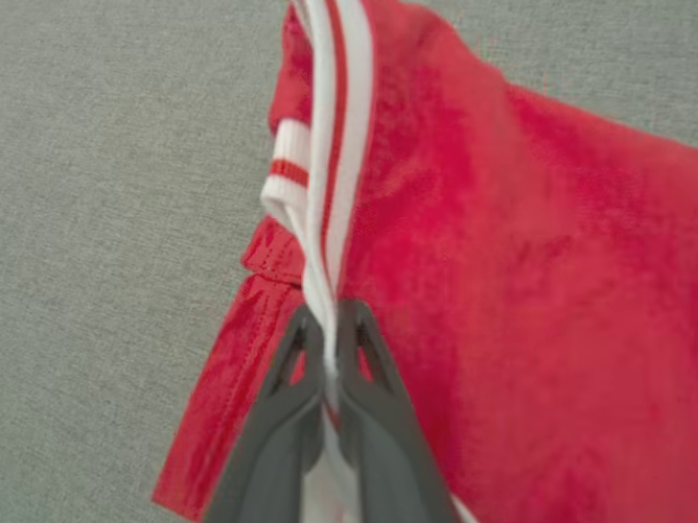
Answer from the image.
depth from camera for the spot at (x=598, y=95)
Answer: 19.7 cm.
What's the camera depth reading for the spot at (x=63, y=23)?
Answer: 30.0 cm.
I need to know if the spot at (x=605, y=223) is closer than 40 cm to the camera. Answer yes or no.
Answer: Yes.
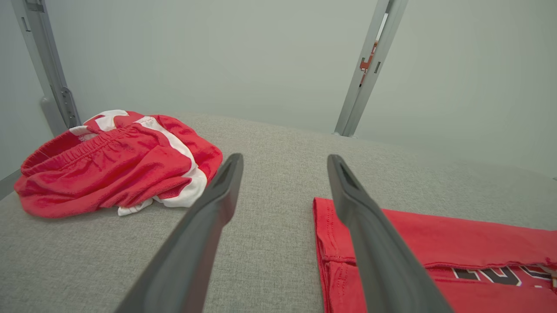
depth from camera for the spot at (x=274, y=247)
Answer: 20.5 cm.
What's the camera depth reading for the spot at (x=176, y=201)?
Answer: 21.3 cm.
I need to know if the spot at (x=76, y=87) is closer than 29 cm to the camera. Answer yes or no.
Answer: No.
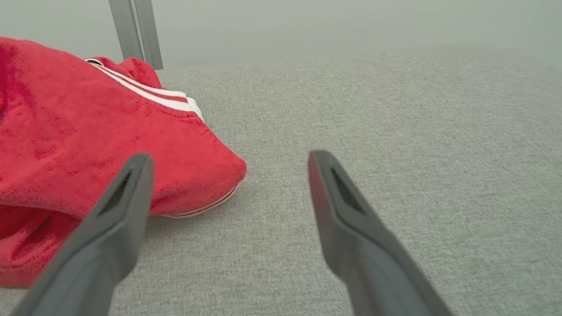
depth from camera for the spot at (x=347, y=191)
Answer: 9.6 cm.
What's the camera depth reading for the spot at (x=418, y=125)?
Answer: 33.0 cm.
I need to know if the spot at (x=307, y=27) is closer than 100 cm to the camera. Answer yes or no.
Answer: Yes.
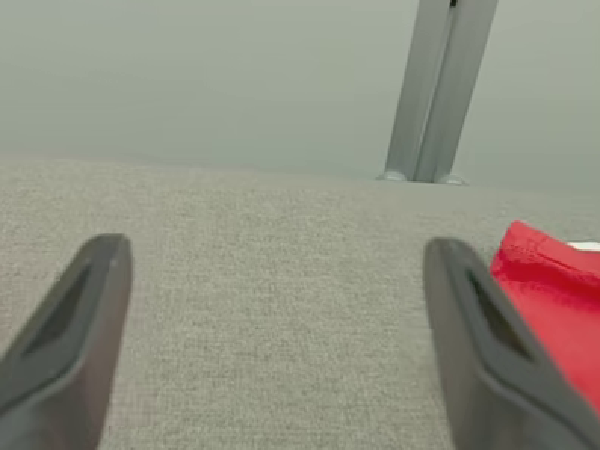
depth from camera for the spot at (x=487, y=61)
Answer: 75.3 cm.
What's the camera depth reading for the spot at (x=494, y=391)?
Answer: 8.2 cm.
I need to know if the spot at (x=167, y=441) is closer than 33 cm to the camera. Answer yes or no.
Answer: Yes.
